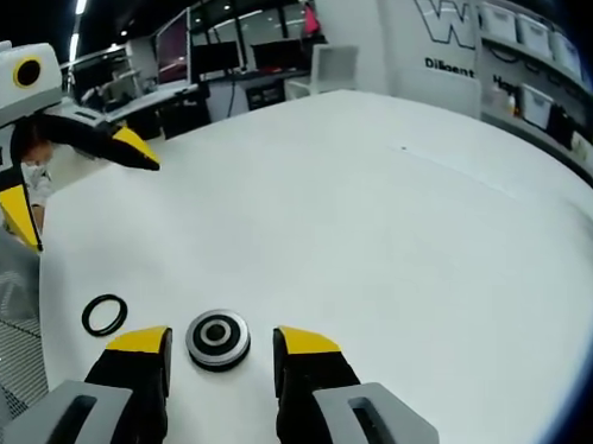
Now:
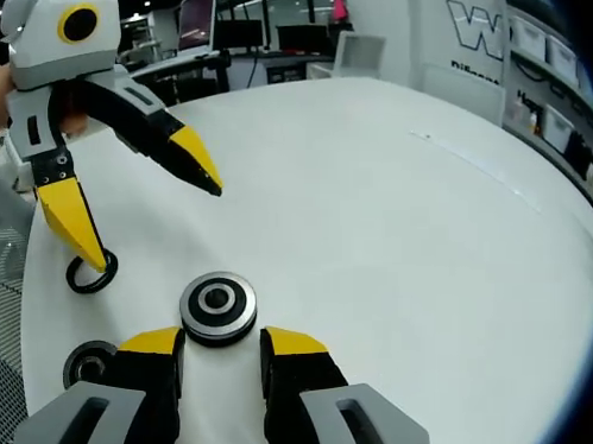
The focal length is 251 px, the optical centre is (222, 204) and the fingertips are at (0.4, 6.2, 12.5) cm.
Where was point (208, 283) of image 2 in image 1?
[207, 320]
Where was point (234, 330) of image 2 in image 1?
[232, 356]
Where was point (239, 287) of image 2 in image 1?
[233, 322]
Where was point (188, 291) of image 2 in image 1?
[191, 328]
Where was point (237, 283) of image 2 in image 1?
[231, 318]
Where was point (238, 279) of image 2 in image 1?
[232, 314]
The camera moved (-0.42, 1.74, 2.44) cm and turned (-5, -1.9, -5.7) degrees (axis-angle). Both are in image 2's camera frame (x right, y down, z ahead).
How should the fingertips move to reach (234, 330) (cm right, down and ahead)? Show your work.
Same point in image 1: (232, 356)
Lens distortion: too large to triangulate
Depth by eye: about 11.4 cm
Right of the camera: about 0.6 cm
Down from the camera: about 6.3 cm
Offset = (right, down, depth) - fingertips = (0.6, 6.3, 11.4) - (0.4, 6.2, 12.5) = (0.2, 0.1, -1.1) cm
Would the fingertips close on that exact spot? yes
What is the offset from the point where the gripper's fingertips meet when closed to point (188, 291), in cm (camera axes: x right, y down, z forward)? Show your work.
Same point in image 1: (191, 328)
Lens distortion: too large to triangulate
Depth by eye: about 13.5 cm
Right of the camera: about -1.9 cm
Down from the camera: about 4.9 cm
Offset = (right, down, depth) - fingertips = (-1.9, 4.9, 13.5) - (0.4, 6.2, 12.5) = (-2.3, -1.3, 1.0) cm
Would the fingertips close on that exact spot? maybe
